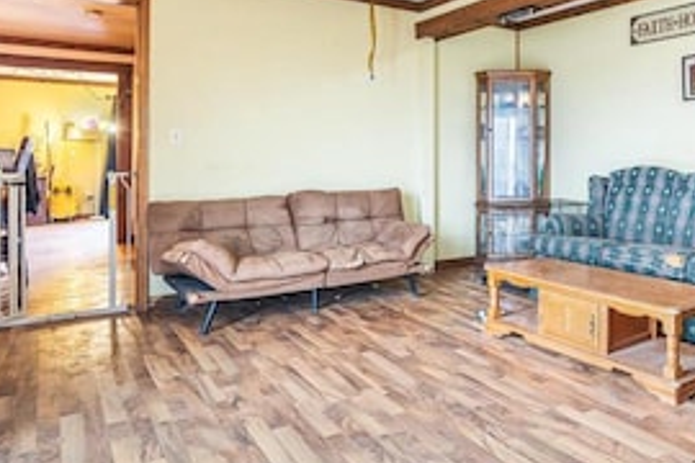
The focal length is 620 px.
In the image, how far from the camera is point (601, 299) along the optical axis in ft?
9.37

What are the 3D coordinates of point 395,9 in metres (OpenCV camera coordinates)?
(0.46, -2.01, 5.53)

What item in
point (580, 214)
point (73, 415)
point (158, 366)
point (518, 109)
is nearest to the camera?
point (73, 415)

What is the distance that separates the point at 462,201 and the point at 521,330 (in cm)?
260

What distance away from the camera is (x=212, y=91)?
16.7 ft

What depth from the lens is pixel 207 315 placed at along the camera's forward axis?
4466mm

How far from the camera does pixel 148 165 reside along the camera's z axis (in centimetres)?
495

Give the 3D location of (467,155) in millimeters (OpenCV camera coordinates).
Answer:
(1192, -740, 5928)

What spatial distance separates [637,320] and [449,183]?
298 centimetres

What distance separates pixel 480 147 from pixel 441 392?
129 inches

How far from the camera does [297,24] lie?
526cm

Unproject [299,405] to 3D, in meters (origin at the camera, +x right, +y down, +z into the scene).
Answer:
(-0.15, 0.74, 2.98)

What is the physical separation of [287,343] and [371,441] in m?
1.45

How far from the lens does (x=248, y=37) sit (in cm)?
512

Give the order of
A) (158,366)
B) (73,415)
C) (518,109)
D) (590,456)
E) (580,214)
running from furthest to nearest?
(518,109)
(580,214)
(158,366)
(73,415)
(590,456)

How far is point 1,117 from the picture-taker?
38.3ft

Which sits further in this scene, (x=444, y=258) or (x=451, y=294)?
(x=444, y=258)

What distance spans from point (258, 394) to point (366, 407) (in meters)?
0.55

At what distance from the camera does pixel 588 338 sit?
3.02m

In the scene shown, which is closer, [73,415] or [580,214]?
[73,415]

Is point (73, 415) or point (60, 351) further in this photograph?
point (60, 351)

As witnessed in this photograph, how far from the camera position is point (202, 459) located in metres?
2.58

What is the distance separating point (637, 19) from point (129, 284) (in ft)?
15.8
